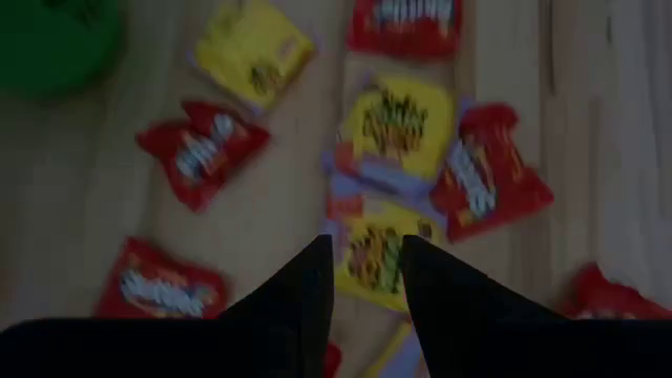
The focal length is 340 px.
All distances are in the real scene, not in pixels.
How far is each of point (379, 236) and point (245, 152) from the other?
107 mm

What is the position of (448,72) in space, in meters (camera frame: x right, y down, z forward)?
(0.078, -0.084, 0.242)

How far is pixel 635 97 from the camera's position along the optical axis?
225 mm

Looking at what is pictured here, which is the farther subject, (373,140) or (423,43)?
(423,43)

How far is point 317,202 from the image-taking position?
0.233 metres

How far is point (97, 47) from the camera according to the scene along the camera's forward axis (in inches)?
9.59

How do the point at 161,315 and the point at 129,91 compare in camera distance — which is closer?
the point at 161,315

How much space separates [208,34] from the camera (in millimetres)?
250

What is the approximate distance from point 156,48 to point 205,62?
0.055 m

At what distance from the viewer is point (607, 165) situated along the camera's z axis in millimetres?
219

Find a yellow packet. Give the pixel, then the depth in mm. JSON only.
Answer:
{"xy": [366, 252], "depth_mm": 207}

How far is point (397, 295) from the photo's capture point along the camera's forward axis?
20.4 centimetres

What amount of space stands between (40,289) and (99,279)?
0.045m

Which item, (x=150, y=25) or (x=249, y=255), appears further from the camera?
(x=150, y=25)

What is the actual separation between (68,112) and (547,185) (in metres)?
0.357

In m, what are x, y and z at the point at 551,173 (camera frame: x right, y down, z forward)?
(0.139, -0.011, 0.221)

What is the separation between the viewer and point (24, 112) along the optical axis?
271 millimetres

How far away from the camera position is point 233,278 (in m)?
0.228
